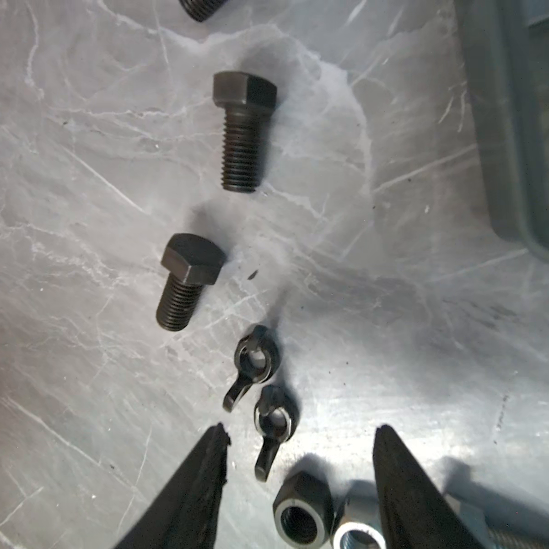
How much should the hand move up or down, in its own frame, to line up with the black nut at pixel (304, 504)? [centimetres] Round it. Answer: down 5
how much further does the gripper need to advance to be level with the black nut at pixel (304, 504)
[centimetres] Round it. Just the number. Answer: 1
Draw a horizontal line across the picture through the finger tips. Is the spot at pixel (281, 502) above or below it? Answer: below
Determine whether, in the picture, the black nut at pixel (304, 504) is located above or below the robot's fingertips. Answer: below
